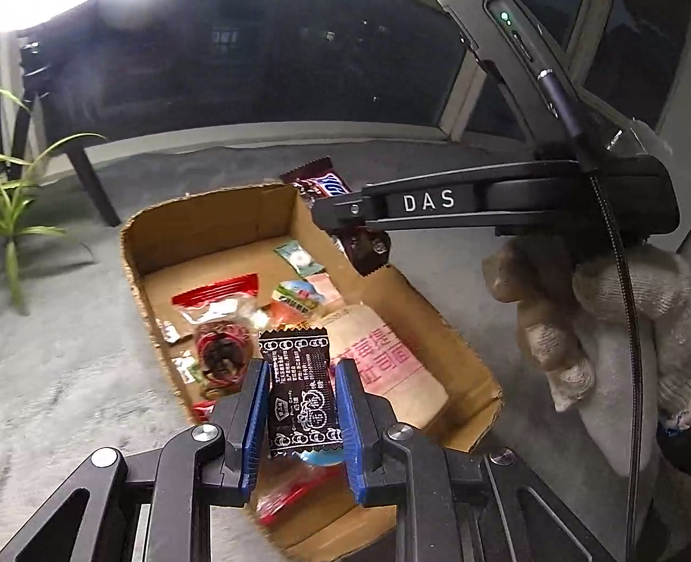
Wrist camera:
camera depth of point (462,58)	63.9 cm.
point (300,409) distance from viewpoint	10.8 cm.
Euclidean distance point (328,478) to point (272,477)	3.4 cm.
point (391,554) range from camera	15.5 cm.
